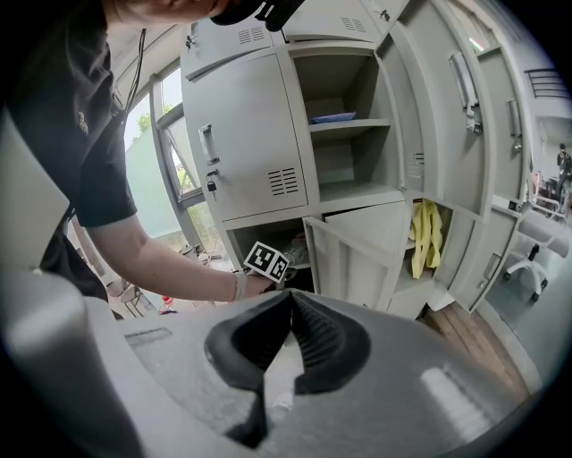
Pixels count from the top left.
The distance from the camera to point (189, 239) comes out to 129.4 centimeters.
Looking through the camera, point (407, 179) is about 28.6 centimeters away.
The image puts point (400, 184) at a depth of 31.4 centimeters.
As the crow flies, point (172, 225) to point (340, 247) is 182.3 centimeters.
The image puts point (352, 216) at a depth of 33.6 centimeters.
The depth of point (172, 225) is 130.9 centimeters.
